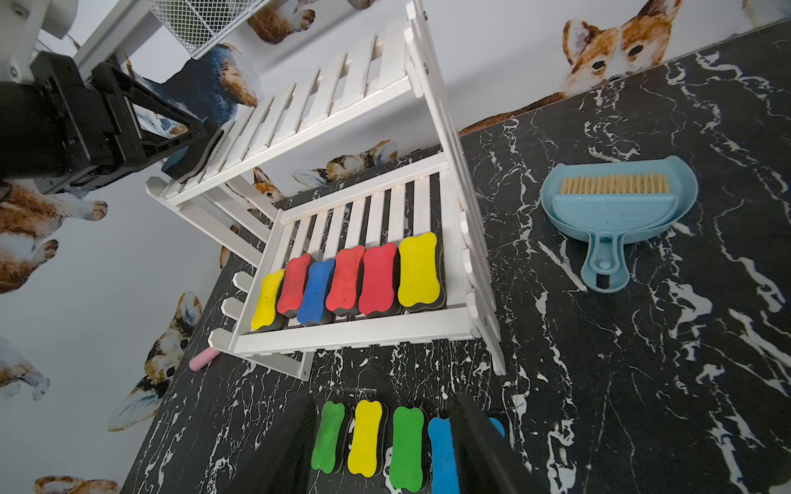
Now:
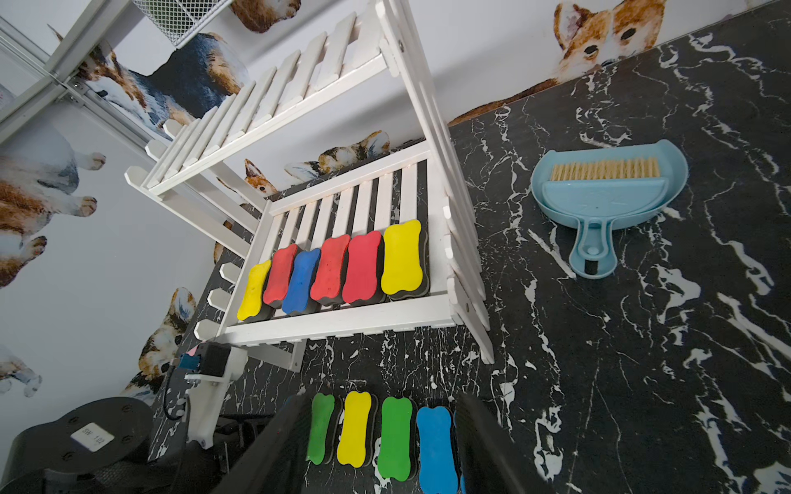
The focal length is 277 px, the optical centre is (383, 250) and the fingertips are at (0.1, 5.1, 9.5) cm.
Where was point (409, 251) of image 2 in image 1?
[425, 264]
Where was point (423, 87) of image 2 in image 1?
[442, 105]
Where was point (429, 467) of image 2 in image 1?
[440, 477]
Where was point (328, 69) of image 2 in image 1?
[353, 89]
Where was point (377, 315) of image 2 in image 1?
[394, 327]
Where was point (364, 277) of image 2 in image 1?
[380, 289]
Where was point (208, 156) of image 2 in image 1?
[229, 169]
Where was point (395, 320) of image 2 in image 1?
[413, 332]
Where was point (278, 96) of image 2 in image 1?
[301, 112]
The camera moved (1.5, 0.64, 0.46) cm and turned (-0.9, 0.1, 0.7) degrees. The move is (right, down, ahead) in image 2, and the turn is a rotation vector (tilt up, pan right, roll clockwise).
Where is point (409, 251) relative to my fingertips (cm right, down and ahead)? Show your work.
In image 1: (425, 264)
Lens distortion: small
Without the rotation = (425, 264) rotated by (0.9, -0.1, -0.7) degrees = (425, 259)
Parallax in x = 425 - 409 = 16 px
Pixels from centre = 425 - 383 = 42 px
Depth = (focal length * move right - pixels from centre * move ahead) / parallax = (277 * 1.5 - 42 * 0.46) / 16 = (415.5 - 19.32) / 16 = 396.18 / 16 = 24.8 cm
Right of the camera = (x - centre x) * depth / focal length = (409 - 383) * 24.8 / 277 = 2.3 cm
Down from the camera = (y - centre y) * depth / focal length = (251 - 250) * 24.8 / 277 = 0.1 cm
Offset = (right, down, depth) - fingertips = (2.3, 0.1, 24.8) - (0.1, 5.1, 9.5) = (2.2, -5.0, 15.3) cm
Between the fingers? no
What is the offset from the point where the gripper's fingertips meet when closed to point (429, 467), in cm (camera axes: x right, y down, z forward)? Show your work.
In image 1: (440, 477)
Lens distortion: small, but non-square pixels can throw off triangulation
Depth by eye ≈ 27.5 cm
Right of the camera ≈ 4.6 cm
Down from the camera ≈ 20.1 cm
Offset = (right, down, depth) - fingertips = (4.6, 20.1, 27.5) - (0.1, 5.1, 9.5) = (4.5, 15.0, 18.0) cm
Between the fingers? no
